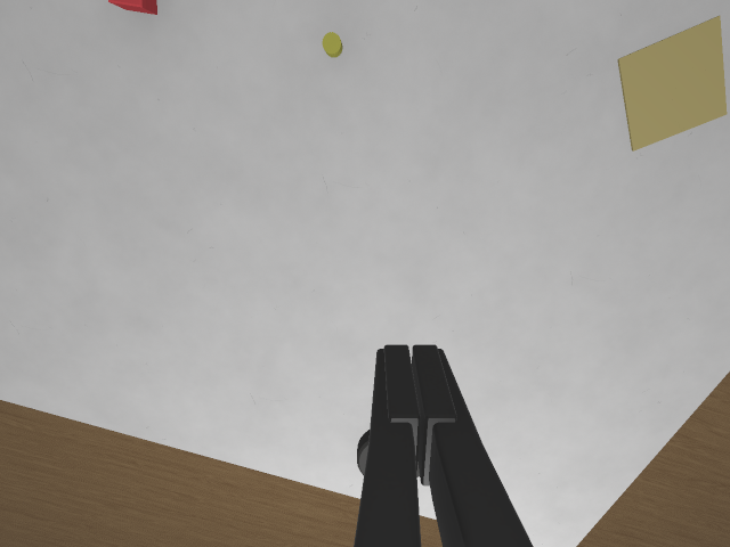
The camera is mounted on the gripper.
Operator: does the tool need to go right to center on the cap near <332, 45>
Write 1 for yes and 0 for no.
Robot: 0
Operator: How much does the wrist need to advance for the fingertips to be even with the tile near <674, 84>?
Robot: 0.305 m
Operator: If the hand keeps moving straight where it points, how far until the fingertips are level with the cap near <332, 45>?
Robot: 0.284 m
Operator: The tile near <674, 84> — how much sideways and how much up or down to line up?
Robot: right: 0.261 m and up: 0.083 m
